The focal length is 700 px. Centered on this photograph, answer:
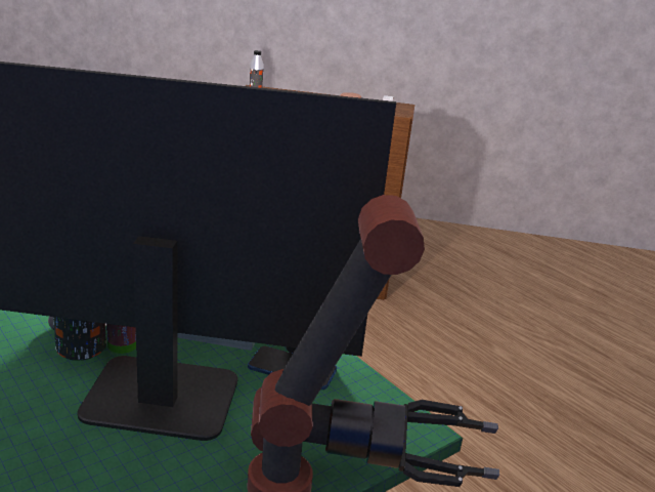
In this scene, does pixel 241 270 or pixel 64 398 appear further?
pixel 64 398

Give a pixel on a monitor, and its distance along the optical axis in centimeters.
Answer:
(156, 215), 95.2 centimeters

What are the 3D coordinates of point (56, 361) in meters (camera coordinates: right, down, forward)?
(-0.451, 0.192, 1.147)

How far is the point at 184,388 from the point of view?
3.608ft

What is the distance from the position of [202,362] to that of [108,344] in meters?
0.16

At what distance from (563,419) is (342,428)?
170.6cm

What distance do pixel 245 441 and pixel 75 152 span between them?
47.6 centimetres

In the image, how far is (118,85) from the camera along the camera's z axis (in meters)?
0.88

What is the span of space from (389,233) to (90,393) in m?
0.59

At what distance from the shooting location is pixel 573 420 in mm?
2380

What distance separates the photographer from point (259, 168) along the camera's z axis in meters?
0.91

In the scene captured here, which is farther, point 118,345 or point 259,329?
point 118,345

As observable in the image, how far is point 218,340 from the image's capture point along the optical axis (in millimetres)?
1233

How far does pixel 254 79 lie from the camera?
2760 millimetres

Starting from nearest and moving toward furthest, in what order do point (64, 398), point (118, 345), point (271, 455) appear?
point (271, 455) → point (64, 398) → point (118, 345)

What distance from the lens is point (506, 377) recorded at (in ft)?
8.43

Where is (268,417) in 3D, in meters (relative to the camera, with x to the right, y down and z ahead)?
(-0.072, 0.208, 0.845)

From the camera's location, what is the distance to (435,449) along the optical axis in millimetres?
1047
